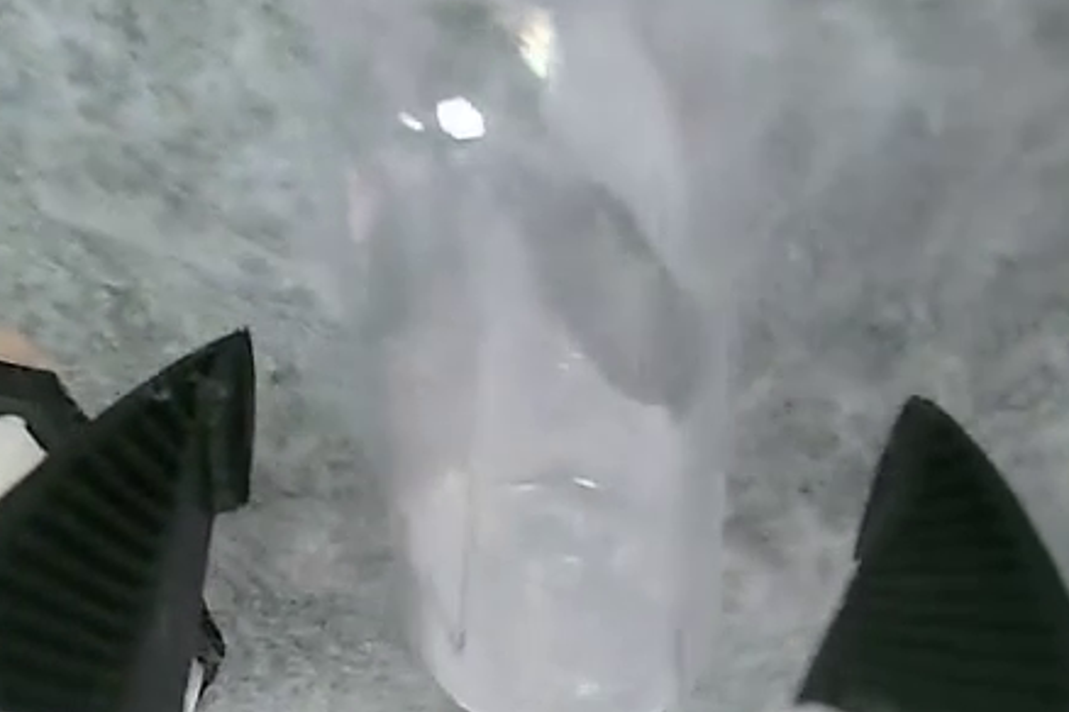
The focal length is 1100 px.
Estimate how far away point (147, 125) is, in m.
0.143
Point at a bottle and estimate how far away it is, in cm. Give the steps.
Position in the image: (535, 320)
Opposite edges: (348, 256), (686, 193)
Apparent size = √((686 − 348)² + (256 − 193)²) = 344 px
True size ≈ 4.6 cm
Distance from the camera = focal length × true size ÷ apparent size = 1100 × 4.6 ÷ 344 = 14.7 cm
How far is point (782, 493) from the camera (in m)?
0.164
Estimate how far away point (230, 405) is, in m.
0.122
